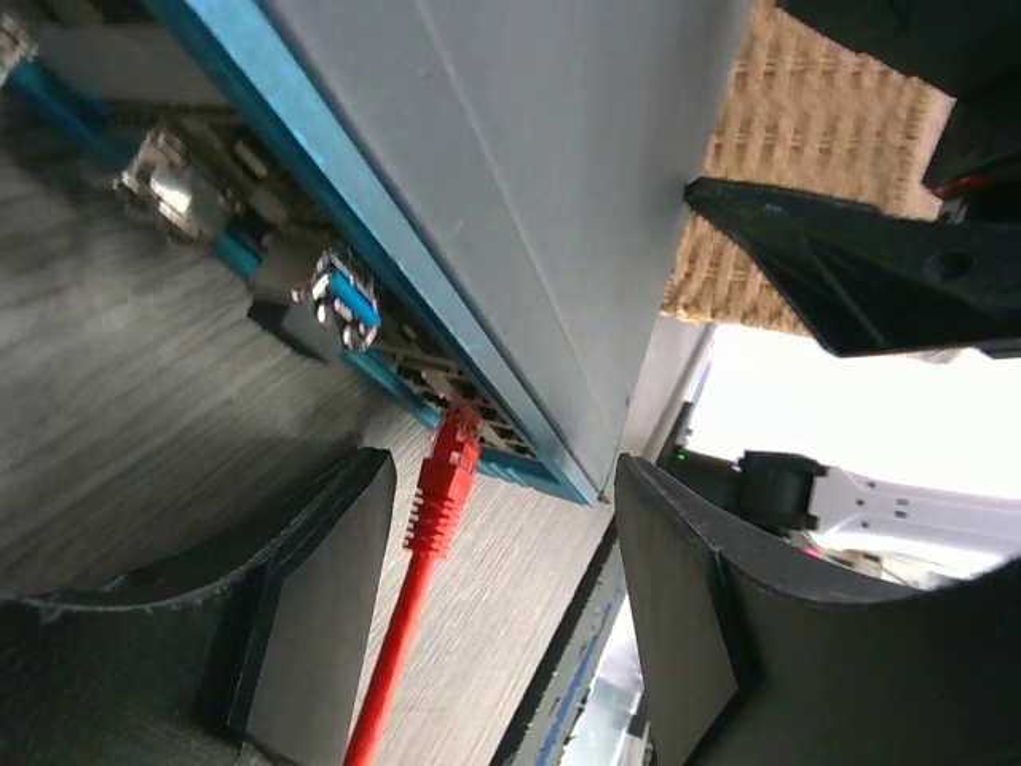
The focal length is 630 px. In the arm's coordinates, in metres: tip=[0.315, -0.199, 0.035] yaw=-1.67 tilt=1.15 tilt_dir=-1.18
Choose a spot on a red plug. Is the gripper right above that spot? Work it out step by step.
Red plug: pixel (444, 477)
Spot straight below the gripper: (474, 456)
Offset right in the picture: about -0.011 m
Offset up in the picture: about 0.000 m
Picture right, in the arm's axes = (cos(yaw), sin(yaw)) = (cos(-1.67), sin(-1.67)) = (-0.099, -0.995)
Picture up, in the arm's axes = (-sin(yaw), cos(yaw)) = (0.995, -0.099)
Move = offset right * picture right + offset up * picture up = -0.011 * (-0.099, -0.995) + 0.000 * (0.995, -0.099) = (0.001, 0.011) m
New position = tip + move = (0.315, -0.199) + (0.001, 0.011) = (0.316, -0.188) m
Distance to move = sqrt(0.001^2 + 0.011^2) = 0.011 m
Lined up (within 0.02 m)? 0.011 < 0.02, so yes
